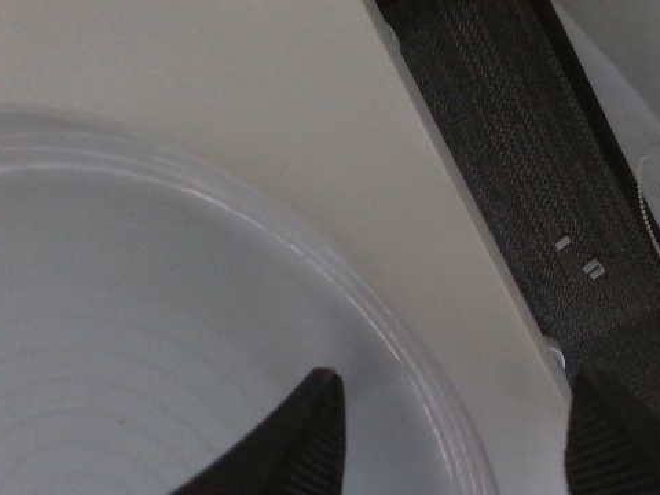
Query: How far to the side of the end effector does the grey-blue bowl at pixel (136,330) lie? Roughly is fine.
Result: It comes to 75 mm to the left.
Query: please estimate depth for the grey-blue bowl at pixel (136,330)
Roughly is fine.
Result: The depth is 148 mm.
